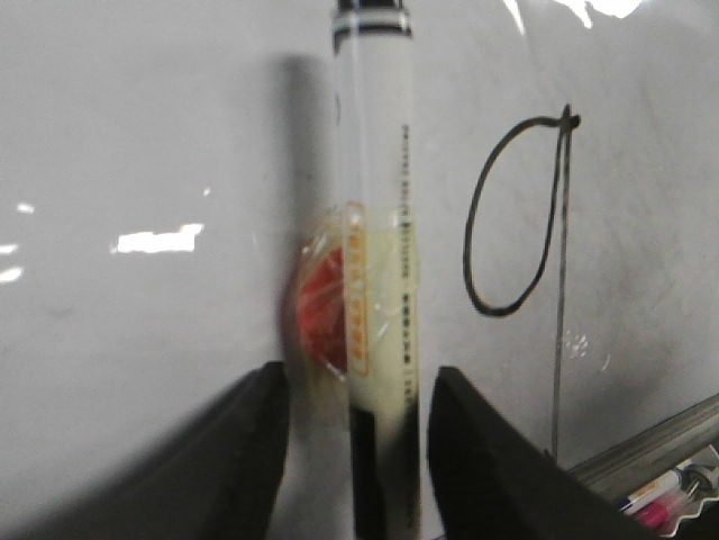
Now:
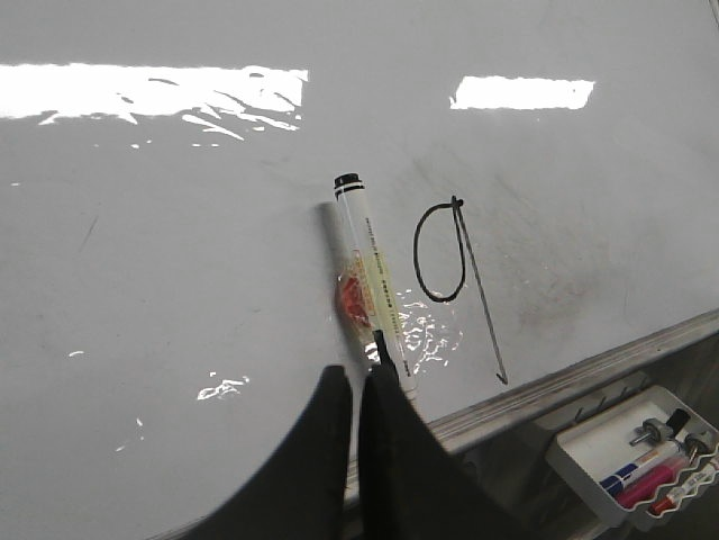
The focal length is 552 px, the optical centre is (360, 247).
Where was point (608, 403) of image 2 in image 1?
hidden
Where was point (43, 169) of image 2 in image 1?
out of view
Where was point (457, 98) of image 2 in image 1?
out of view
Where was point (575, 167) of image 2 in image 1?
out of view
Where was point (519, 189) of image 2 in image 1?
[665, 120]
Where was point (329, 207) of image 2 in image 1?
[313, 70]
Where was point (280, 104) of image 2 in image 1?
out of view
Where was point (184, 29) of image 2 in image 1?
out of view
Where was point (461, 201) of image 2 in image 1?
[576, 120]
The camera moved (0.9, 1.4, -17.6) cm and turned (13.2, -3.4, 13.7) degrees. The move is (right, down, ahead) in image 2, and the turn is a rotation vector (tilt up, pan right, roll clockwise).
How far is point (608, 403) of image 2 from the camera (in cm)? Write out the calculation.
In image 1: hidden, so can't triangulate
Estimated depth ≈ 59.2 cm
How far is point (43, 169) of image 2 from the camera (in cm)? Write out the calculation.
In image 1: out of view, so can't triangulate
Estimated depth ≈ 23.2 cm
